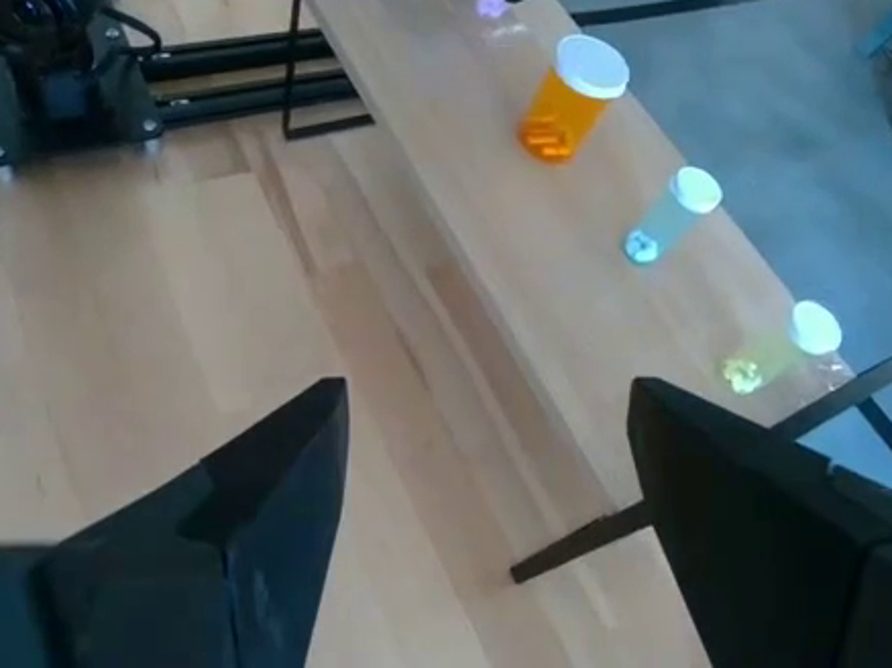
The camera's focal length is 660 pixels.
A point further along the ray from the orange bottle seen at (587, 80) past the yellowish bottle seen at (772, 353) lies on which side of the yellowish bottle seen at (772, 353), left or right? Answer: Right.
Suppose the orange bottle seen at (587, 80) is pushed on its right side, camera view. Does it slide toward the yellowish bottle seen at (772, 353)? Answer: No.
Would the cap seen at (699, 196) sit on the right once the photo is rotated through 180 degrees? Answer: No.
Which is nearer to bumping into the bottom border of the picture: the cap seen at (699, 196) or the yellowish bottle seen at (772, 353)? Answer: The yellowish bottle.
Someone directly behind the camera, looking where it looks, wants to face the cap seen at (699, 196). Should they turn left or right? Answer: Right.
